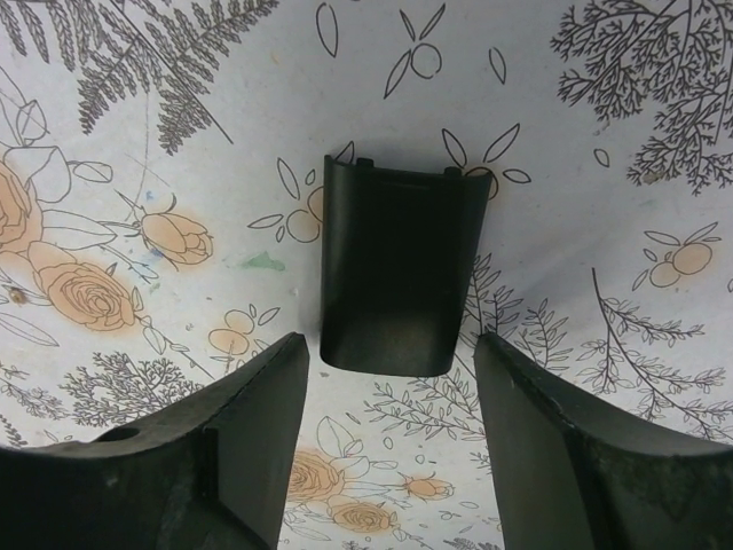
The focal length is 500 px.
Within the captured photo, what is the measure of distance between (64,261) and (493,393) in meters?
0.124

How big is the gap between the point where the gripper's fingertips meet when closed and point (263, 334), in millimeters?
39

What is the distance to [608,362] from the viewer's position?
15.0 cm

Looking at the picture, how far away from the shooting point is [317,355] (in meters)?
0.159

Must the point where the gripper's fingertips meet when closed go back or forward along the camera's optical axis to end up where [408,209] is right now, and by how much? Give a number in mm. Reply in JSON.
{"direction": "back", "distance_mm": 33}

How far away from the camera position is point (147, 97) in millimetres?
113

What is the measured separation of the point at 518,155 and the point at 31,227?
129mm

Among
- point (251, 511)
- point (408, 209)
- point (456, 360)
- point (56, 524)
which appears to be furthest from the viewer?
point (456, 360)

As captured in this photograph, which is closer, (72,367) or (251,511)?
(251,511)

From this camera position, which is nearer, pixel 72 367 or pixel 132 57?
pixel 132 57

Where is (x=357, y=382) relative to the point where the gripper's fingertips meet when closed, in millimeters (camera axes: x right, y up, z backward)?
(-10, -16, -16)

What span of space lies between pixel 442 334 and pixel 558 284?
3.5cm

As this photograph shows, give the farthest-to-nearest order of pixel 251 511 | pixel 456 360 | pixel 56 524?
1. pixel 456 360
2. pixel 251 511
3. pixel 56 524

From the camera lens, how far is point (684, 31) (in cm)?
9.4

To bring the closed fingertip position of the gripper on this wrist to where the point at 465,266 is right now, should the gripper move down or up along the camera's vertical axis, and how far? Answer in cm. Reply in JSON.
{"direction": "up", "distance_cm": 2.2}

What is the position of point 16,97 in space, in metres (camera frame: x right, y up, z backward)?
(-0.079, 0.040, -0.116)

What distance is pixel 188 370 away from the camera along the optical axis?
0.554 feet

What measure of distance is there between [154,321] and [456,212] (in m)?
0.100

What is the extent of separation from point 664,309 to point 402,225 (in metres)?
0.081

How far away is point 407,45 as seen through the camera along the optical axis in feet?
0.332

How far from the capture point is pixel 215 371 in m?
0.168

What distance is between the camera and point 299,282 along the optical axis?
0.142m

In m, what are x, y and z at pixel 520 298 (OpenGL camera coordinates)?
(0.044, -0.007, -0.138)

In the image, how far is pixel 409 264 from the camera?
12.3 centimetres

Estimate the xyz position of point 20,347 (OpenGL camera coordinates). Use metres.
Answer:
(-0.115, -0.024, -0.169)

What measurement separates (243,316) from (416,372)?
54mm

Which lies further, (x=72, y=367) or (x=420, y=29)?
(x=72, y=367)
